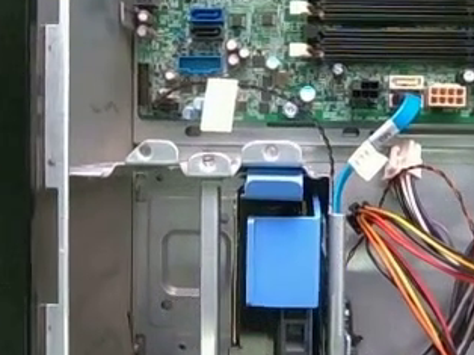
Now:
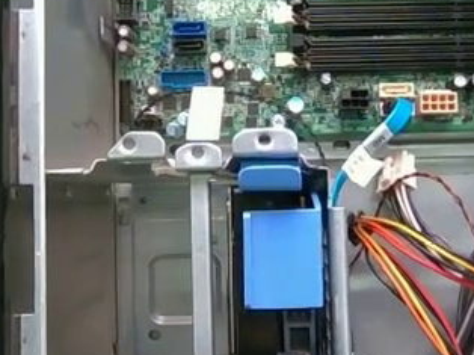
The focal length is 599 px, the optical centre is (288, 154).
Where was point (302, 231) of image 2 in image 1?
[302, 239]
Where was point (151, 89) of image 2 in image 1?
[169, 74]
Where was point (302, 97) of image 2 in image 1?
[314, 85]
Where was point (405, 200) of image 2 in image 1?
[409, 189]
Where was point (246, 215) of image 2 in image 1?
[251, 220]
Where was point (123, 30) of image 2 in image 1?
[142, 15]
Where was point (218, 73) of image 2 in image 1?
[233, 60]
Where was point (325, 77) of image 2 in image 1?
[337, 68]
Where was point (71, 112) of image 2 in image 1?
[92, 99]
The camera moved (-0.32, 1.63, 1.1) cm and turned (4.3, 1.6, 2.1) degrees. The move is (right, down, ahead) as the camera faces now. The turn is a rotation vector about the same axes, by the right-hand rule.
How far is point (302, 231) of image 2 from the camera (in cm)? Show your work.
Same point in image 1: (302, 239)
Lens distortion: small
Corrected for the turn = (302, 239) rotated by (-4.3, -1.6, -2.1) degrees = (289, 285)
Disparity in y = 285 - 231 = 54 px
Pixels from centre = 285 - 154 = 131 px
Depth = (focal length × move down - pixels from centre × move ahead) / disparity = (599 × 1.63 - 131 × 1.1) / 54 = (976.37 - 144.1) / 54 = 832.27 / 54 = 15.4 cm
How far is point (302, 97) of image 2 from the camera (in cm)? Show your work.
Same point in image 1: (314, 85)
Lens distortion: small
Corrected for the turn = (314, 85) rotated by (-4.3, -1.6, -2.1) degrees = (295, 130)
Disparity in y = 130 - 97 = 33 px
Pixels from centre = 130 - 154 = -24 px
Depth = (focal length × move down - pixels from centre × move ahead) / disparity = (599 × 1.63 - (-24) × 1.1) / 33 = (976.37 - (-26.4)) / 33 = 1002.77 / 33 = 30.4 cm
